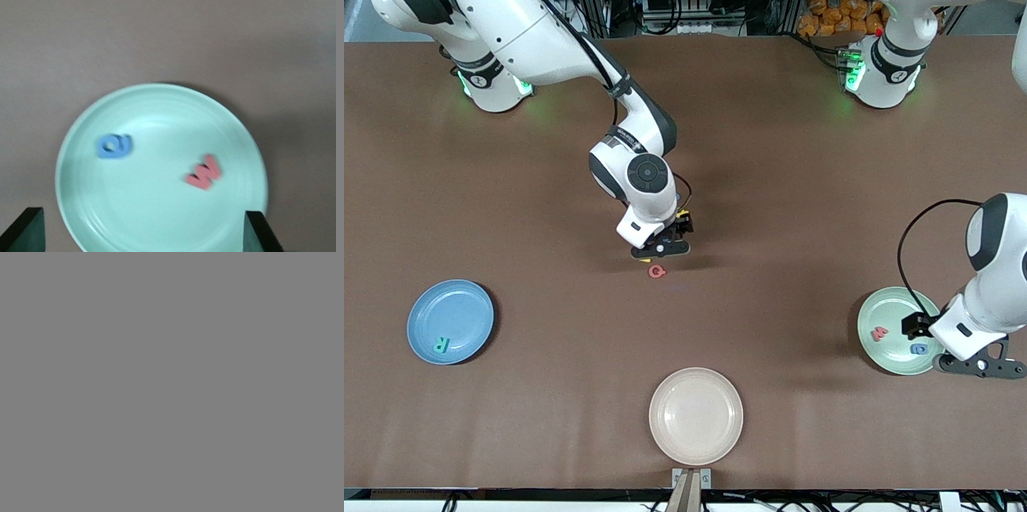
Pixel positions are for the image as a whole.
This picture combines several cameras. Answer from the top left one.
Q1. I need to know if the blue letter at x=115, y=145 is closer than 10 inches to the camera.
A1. no

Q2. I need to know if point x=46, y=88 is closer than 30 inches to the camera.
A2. yes

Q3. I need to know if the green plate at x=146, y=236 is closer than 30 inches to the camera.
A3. yes

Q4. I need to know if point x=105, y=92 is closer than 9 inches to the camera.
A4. no

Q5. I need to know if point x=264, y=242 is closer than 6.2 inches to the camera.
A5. yes

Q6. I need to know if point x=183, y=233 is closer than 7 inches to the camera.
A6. no

